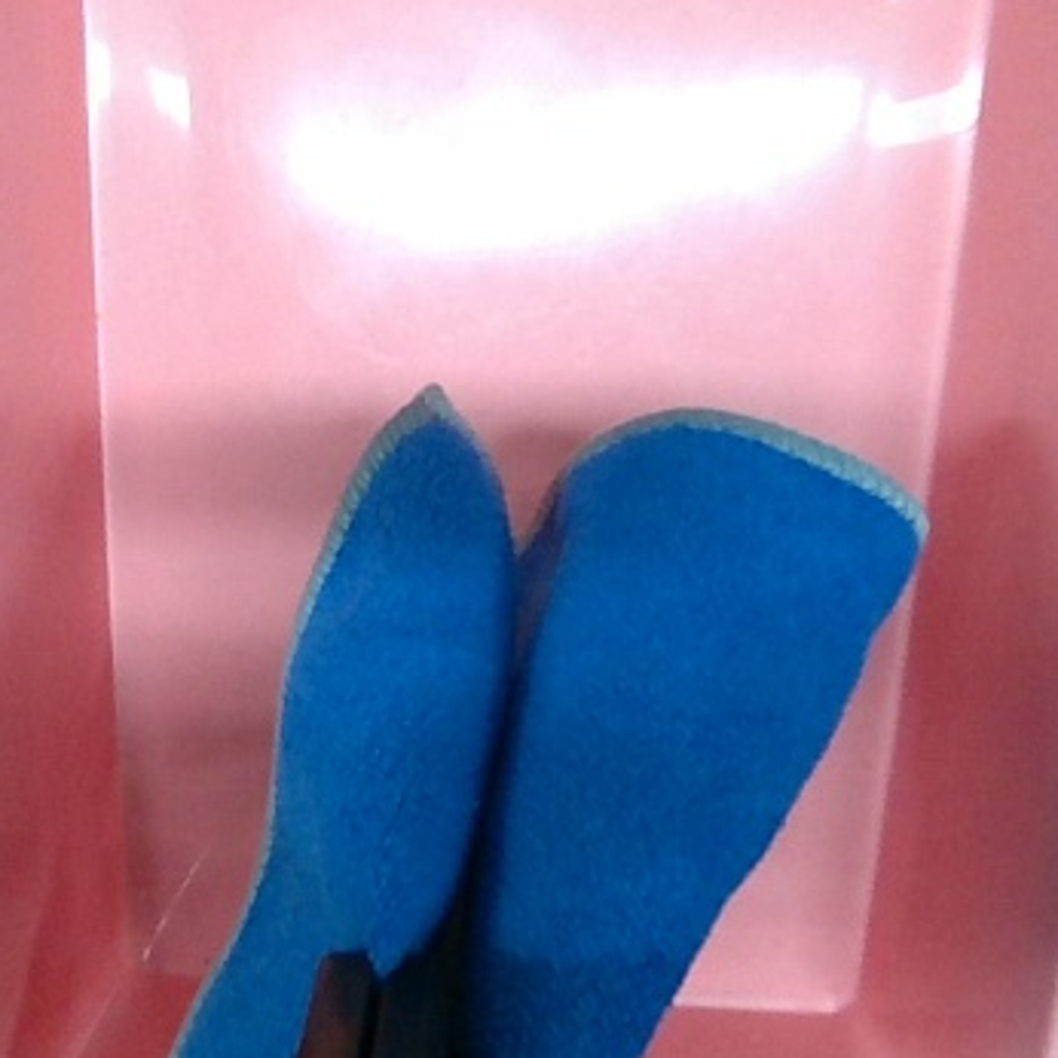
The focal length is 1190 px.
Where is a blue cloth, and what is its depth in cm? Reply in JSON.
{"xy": [399, 671], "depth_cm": 17.1}
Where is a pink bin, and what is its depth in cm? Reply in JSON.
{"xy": [227, 142], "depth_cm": 29.5}
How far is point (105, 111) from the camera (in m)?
0.29
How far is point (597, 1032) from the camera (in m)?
0.16
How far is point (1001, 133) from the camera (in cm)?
27.9
